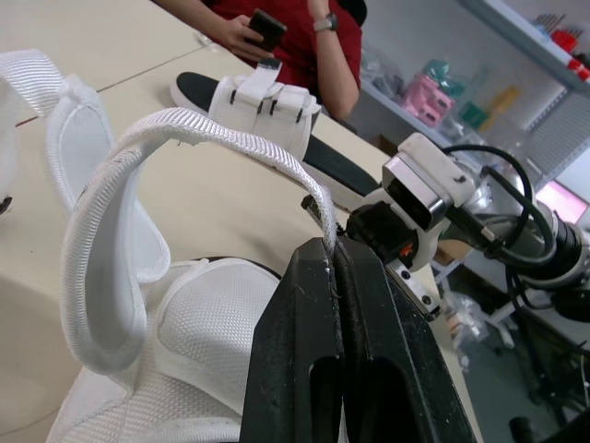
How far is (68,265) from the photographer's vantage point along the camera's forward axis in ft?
0.243

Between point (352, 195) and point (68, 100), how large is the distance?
1.040 feet

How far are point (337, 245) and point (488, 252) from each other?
153mm

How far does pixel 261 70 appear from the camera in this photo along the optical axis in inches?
15.52

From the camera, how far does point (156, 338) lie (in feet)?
0.399

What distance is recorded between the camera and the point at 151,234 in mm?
156

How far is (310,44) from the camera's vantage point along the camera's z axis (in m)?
0.946

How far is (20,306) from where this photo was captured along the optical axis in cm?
16.8

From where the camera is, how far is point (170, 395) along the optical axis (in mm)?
111

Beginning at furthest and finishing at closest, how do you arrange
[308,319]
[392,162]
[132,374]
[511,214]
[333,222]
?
[511,214]
[392,162]
[132,374]
[333,222]
[308,319]

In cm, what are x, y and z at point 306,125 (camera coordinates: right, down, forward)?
(1.1, -9.9, 37.0)

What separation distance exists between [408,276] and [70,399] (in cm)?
18.5

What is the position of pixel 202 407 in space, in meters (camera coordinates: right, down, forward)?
(-0.029, 0.056, 0.110)

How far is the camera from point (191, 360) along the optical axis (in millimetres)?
118

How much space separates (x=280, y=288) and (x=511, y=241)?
252 millimetres

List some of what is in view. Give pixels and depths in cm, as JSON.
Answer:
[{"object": "strap", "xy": [204, 129], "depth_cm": 7.2}]

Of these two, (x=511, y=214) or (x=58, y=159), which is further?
(x=511, y=214)

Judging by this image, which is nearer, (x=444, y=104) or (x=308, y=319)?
(x=308, y=319)
